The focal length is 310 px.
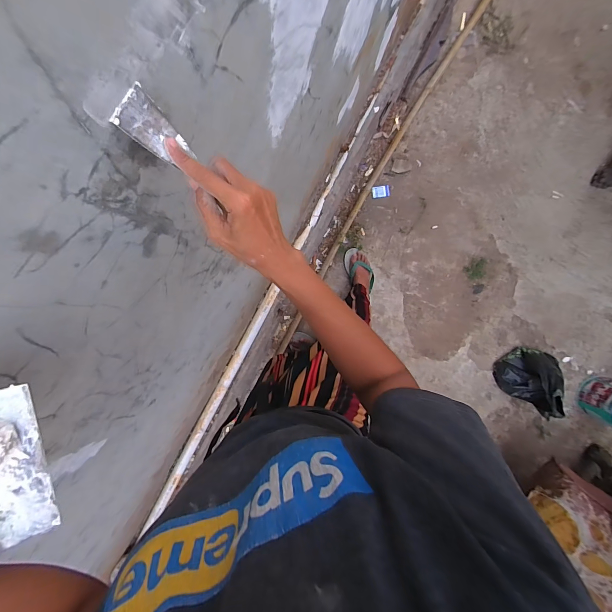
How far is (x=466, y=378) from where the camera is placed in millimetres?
1332

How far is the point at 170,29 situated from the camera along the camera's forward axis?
0.262m

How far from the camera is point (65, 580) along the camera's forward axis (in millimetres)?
325

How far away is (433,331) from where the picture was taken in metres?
1.320

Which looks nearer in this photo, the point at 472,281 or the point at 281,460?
the point at 281,460

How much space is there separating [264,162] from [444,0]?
1201mm

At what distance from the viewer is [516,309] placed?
51.88 inches

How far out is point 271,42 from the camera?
1.346 ft

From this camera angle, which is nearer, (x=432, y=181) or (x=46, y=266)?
(x=46, y=266)

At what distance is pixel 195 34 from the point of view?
0.950ft

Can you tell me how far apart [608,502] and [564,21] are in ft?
5.671

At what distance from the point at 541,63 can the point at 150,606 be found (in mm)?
1889

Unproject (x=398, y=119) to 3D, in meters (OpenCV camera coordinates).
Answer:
(0.364, -0.740, 1.242)

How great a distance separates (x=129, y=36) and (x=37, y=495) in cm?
35.3

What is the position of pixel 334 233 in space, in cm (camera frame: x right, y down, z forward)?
(11.8, -29.8, 128.5)

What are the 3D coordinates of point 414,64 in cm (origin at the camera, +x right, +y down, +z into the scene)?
(41.2, -91.8, 119.4)

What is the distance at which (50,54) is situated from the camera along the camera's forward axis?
0.636 ft

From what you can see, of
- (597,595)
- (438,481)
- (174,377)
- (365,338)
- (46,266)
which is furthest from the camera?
(597,595)

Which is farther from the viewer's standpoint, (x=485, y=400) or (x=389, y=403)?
(x=485, y=400)

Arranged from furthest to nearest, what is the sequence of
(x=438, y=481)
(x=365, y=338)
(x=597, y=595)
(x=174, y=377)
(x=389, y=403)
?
(x=597, y=595)
(x=174, y=377)
(x=365, y=338)
(x=389, y=403)
(x=438, y=481)

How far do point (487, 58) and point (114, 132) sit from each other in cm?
152.5

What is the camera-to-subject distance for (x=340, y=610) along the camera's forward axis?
0.174m

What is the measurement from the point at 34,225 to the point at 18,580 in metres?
0.333
